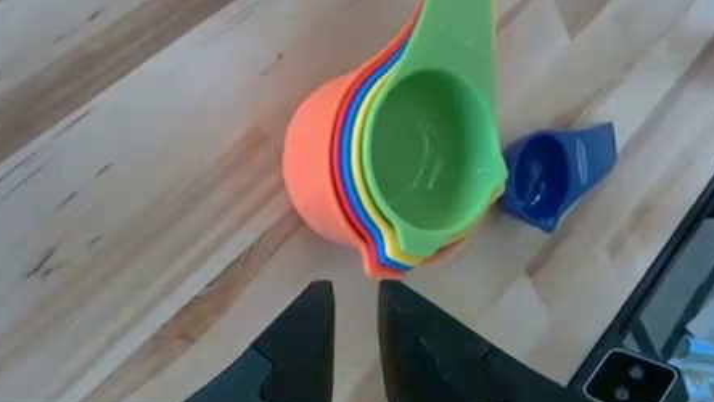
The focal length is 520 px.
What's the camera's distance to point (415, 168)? 0.216 metres
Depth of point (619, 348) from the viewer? 0.377 metres
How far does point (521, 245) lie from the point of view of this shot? 0.330 metres
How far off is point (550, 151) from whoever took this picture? 0.313 metres
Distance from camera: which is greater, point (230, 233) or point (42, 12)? point (230, 233)
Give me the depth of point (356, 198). 0.189 metres
